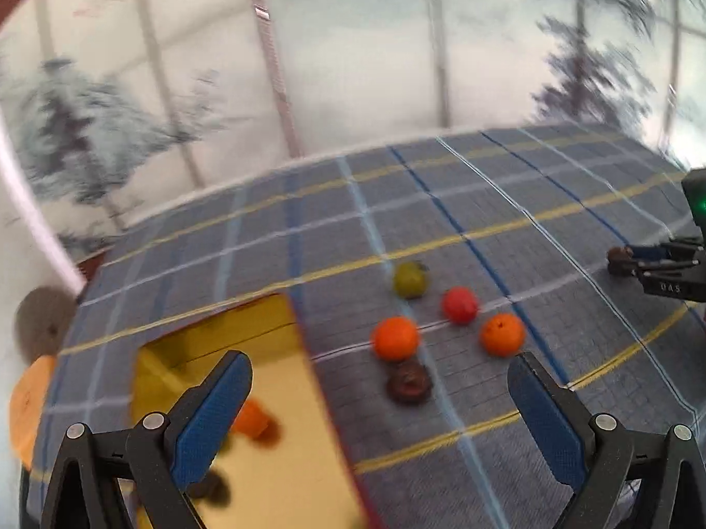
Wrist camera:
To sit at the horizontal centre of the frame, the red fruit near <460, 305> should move left.
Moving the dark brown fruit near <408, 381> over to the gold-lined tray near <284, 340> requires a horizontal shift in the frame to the left.
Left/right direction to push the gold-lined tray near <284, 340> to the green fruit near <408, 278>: right.
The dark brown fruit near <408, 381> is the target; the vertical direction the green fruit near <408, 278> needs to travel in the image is down.
